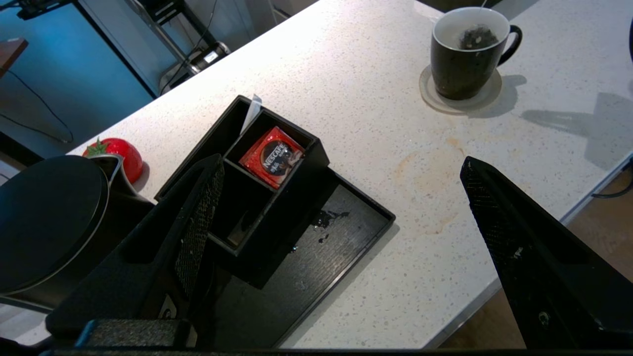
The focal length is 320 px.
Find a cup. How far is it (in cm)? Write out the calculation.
Location: (462, 69)
Edges: (430, 39), (497, 64)
Size in pixels = √((497 - 430)² + (64 - 39)²) = 72 px
Real size ≈ 9.0 cm
Distance = focal length × real size / size in pixels = 320 × 9.0 / 72 = 40.0 cm
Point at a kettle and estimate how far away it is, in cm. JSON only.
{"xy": [45, 223], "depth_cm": 25.1}
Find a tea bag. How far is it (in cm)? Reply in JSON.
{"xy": [476, 35], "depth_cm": 40.2}
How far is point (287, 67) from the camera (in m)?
0.572
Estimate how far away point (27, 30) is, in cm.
120.9
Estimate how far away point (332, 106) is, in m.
0.506
